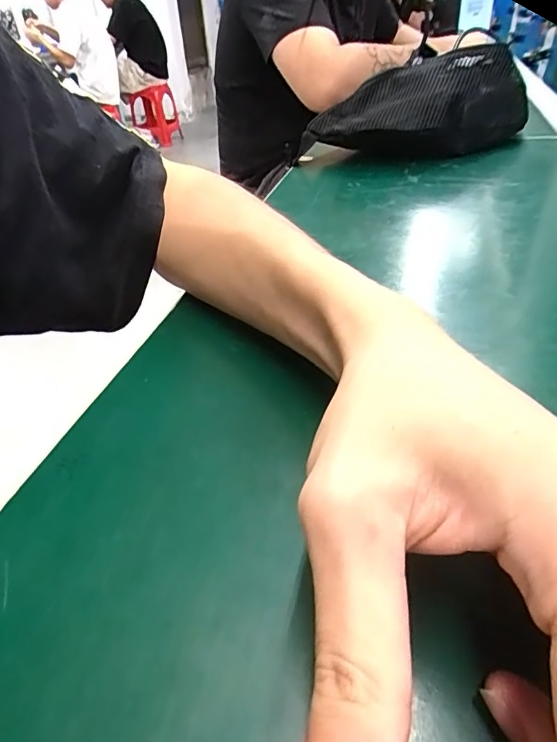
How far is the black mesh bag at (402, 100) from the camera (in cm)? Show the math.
Opposite edges: (301, 139), (525, 86)
Real span ≈ 25.8 cm
Span in the image = √((525 − 301)² + (139 − 86)²) = 230 px
Focal length ≈ 460 px
Distance from the camera = focal length × real span ÷ span in the image = 460 × 25.8 ÷ 230 = 51.6 cm
